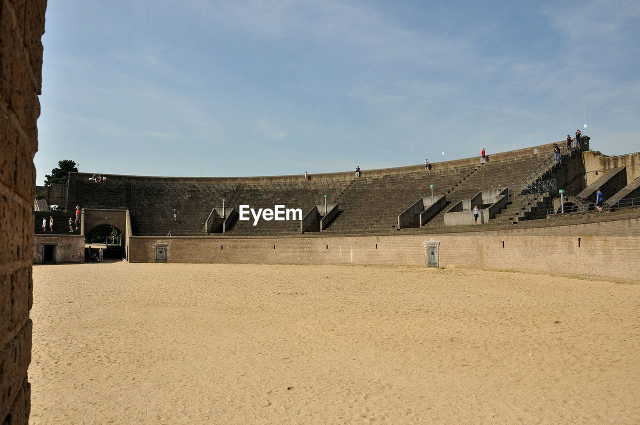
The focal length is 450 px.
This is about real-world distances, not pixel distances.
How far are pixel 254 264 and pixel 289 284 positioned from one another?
11.9 metres

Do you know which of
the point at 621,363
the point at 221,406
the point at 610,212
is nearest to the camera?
the point at 221,406

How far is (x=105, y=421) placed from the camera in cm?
589

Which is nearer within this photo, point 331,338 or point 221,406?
point 221,406

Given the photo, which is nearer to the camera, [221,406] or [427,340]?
[221,406]

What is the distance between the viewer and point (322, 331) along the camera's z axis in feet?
35.2

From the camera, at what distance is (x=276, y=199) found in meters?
38.9

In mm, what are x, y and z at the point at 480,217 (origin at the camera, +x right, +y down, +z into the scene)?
(9150, 299, 25812)

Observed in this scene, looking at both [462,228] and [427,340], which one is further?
[462,228]

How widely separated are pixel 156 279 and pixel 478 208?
1872 centimetres

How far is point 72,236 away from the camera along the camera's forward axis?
31.2 meters

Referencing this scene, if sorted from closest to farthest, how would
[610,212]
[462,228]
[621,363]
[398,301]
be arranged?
[621,363]
[398,301]
[610,212]
[462,228]

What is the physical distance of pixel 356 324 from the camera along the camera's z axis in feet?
37.4

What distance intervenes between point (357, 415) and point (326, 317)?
6026 millimetres

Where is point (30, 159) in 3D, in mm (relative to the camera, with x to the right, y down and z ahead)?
(-1476, -271, 2311)

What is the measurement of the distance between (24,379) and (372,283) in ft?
56.9

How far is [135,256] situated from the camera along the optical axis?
31.8 m

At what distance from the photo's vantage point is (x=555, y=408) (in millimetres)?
6363

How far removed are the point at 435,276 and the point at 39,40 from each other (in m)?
20.1

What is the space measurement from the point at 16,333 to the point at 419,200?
30026 millimetres

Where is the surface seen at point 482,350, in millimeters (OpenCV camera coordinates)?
(3234, 2756, 9039)

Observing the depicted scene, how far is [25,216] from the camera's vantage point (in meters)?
2.23

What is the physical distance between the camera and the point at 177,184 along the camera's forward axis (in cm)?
4109
